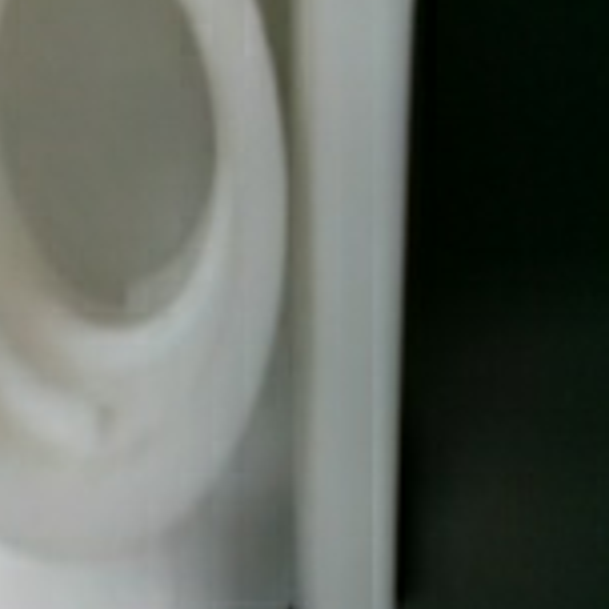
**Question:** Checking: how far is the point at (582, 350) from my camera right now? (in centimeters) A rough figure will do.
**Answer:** Roughly 9 cm from the viewpoint.

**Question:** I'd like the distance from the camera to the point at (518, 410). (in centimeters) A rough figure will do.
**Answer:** Its depth is about 9 cm.

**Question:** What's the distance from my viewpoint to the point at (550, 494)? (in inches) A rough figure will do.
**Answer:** Maybe 4 in.

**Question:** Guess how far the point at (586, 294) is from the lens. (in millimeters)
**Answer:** Approximately 86 mm.

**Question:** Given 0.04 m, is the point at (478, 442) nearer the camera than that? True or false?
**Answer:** false

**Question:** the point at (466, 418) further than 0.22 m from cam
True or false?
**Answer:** false

